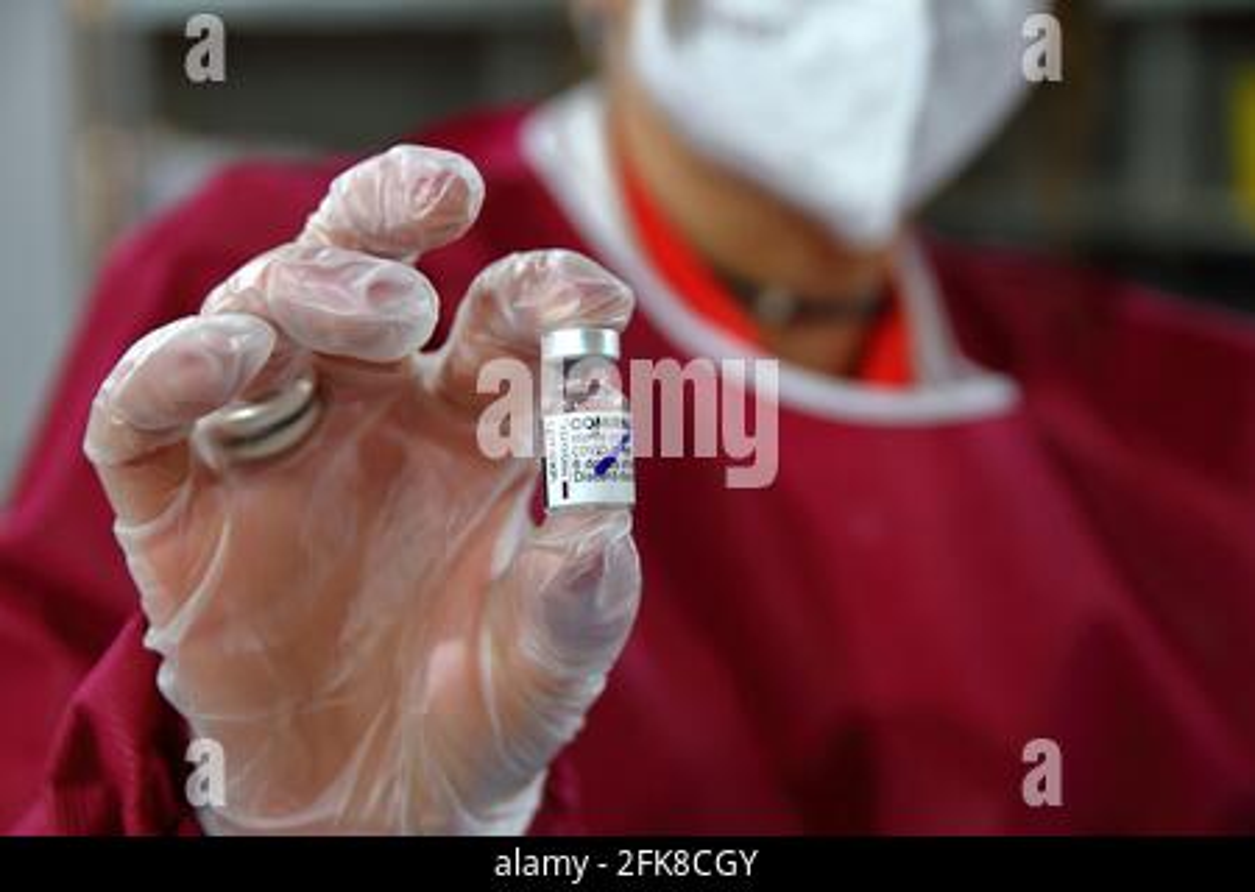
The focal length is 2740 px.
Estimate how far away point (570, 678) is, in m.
0.607
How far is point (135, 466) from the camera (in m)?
0.578
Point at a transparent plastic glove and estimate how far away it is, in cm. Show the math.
Position in the image: (366, 528)
Edges: (338, 182), (389, 829)
Size in the image = sqrt((389 - 338)^2 + (829 - 182)^2) = 649 px
Physical size ≈ 14.3 cm
Depth = focal length * physical size / size in the image = 2740 * 14.3 / 649 = 60.4 cm
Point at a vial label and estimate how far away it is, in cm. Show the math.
Position in the image: (589, 458)
Edges: (578, 503), (598, 413)
Size in the image = sqrt((598 - 578)^2 + (503 - 413)^2) = 92 px
Physical size ≈ 1.9 cm
Depth = focal length * physical size / size in the image = 2740 * 1.9 / 92 = 56.6 cm
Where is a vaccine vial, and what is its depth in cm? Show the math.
Position in the image: (584, 422)
Edges: (578, 330), (592, 505)
Size in the image = sqrt((592 - 578)^2 + (505 - 330)^2) = 176 px
Physical size ≈ 3.6 cm
Depth = focal length * physical size / size in the image = 2740 * 3.6 / 176 = 56.0 cm
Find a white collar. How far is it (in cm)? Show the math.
Position in the image: (801, 391)
Edges: (522, 140), (997, 413)
Size in the image = sqrt((997 - 522)^2 + (413 - 140)^2) = 548 px
Physical size ≈ 17.5 cm
Depth = focal length * physical size / size in the image = 2740 * 17.5 / 548 = 87.5 cm
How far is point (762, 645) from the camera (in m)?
0.809
